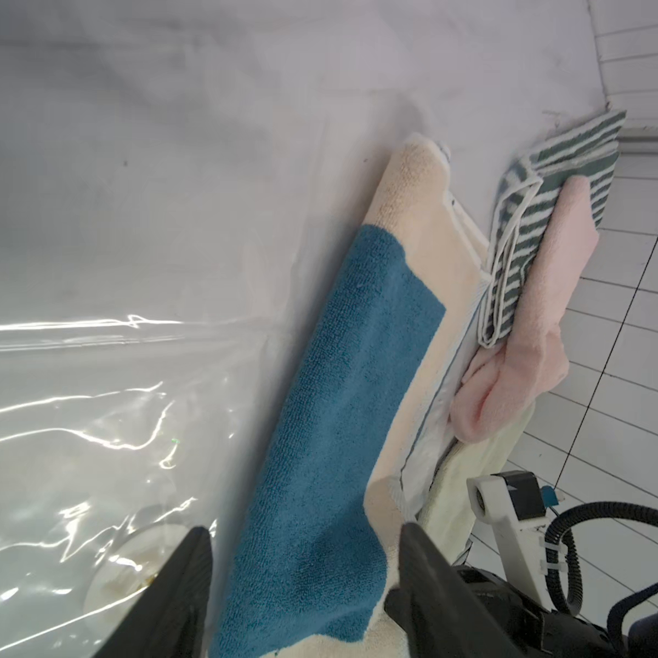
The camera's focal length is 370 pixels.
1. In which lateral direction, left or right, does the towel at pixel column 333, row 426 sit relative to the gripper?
right
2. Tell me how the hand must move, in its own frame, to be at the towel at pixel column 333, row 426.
29 mm right; 60 mm down; 109 mm forward
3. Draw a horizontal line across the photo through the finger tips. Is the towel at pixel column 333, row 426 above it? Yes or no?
yes
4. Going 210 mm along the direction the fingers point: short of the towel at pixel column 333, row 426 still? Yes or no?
no
